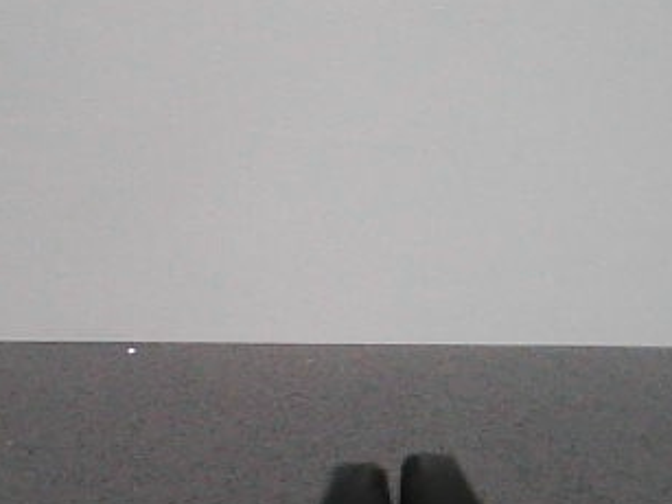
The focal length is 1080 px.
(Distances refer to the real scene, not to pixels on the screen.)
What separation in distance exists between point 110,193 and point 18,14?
11.4 centimetres

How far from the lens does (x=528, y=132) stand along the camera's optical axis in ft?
2.132

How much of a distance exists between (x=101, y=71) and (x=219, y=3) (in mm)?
80

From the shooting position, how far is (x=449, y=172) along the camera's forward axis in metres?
0.655

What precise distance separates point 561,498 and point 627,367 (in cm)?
18.1

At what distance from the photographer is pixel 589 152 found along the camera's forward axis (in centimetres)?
65.3

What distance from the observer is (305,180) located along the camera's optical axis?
65.6 centimetres

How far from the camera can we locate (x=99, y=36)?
635 millimetres

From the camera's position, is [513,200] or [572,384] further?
[513,200]

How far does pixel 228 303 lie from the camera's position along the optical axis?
67.4cm

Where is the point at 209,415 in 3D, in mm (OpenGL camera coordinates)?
(-65, -84, -554)

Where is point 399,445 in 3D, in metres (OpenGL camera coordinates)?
(0.031, -0.094, -0.518)

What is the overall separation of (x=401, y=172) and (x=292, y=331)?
12.2cm

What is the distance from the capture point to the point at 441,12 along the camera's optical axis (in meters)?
0.633

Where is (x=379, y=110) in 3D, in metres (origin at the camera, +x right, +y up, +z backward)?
(0.026, 0.084, -0.646)

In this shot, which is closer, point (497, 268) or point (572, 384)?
point (572, 384)

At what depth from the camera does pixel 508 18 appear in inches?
24.96

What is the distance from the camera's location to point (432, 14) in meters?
0.633

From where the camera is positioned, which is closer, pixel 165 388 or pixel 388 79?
pixel 165 388

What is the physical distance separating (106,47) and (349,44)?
14.1 centimetres

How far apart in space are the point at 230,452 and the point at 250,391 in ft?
0.257
